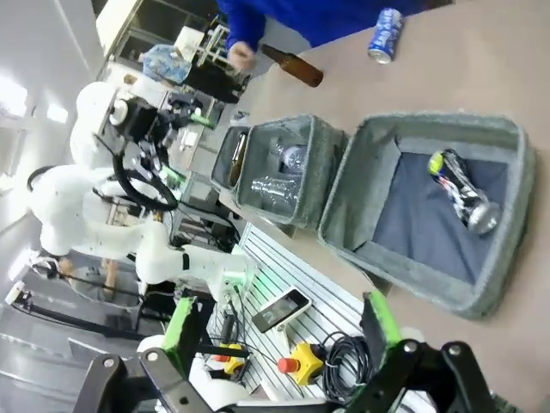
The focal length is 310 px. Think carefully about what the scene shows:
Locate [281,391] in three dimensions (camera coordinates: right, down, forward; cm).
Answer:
(1.7, 49.3, 75.5)

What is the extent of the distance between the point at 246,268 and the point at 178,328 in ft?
3.25

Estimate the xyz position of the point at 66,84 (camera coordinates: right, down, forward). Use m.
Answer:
(-3.177, -1.936, 3.666)

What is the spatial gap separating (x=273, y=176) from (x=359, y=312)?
1.348ft

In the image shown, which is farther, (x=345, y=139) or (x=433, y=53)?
(x=345, y=139)

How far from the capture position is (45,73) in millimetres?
2772

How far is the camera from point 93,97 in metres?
0.49

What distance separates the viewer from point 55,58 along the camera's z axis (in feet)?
9.40

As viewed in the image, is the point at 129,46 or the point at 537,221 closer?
the point at 537,221

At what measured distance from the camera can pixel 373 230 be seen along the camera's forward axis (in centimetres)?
49.6

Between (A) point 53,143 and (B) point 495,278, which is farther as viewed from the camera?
(A) point 53,143

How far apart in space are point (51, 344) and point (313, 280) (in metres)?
4.00

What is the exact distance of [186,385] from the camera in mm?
92

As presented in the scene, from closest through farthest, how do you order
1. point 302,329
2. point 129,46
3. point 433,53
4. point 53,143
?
1. point 433,53
2. point 302,329
3. point 53,143
4. point 129,46

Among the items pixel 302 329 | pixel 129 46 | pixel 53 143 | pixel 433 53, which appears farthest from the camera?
pixel 129 46

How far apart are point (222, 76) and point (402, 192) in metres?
4.37

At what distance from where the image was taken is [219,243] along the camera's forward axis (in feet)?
8.98

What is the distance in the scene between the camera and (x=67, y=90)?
12.514 ft

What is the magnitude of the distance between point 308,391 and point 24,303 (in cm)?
69.5

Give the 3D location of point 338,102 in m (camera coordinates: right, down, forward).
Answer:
(0.151, -0.262, 0.703)

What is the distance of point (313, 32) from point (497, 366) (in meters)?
0.94

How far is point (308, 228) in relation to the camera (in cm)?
61.8

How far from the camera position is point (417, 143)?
0.46 m
